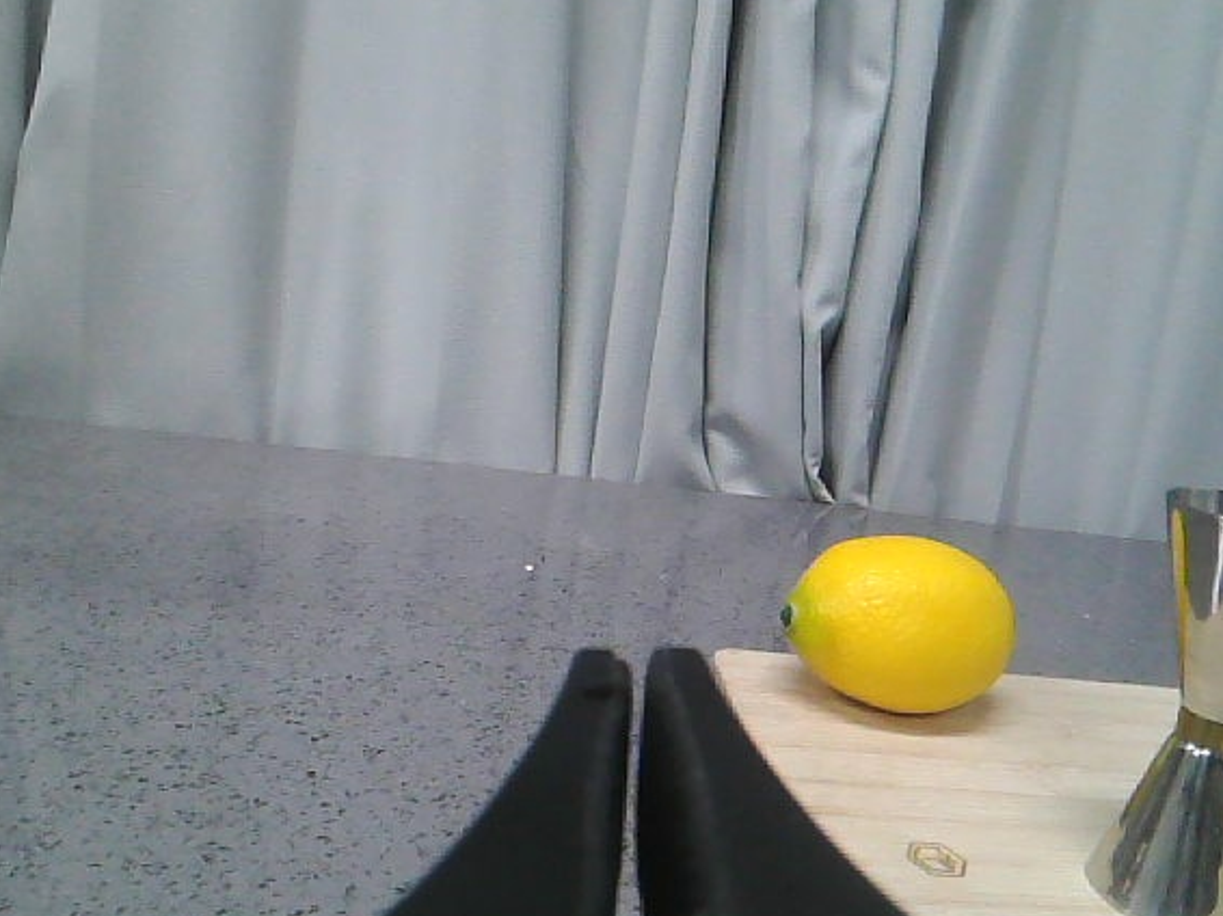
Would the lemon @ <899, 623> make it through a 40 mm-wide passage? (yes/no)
No.

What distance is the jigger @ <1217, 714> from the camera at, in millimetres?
Roughly 294 mm.

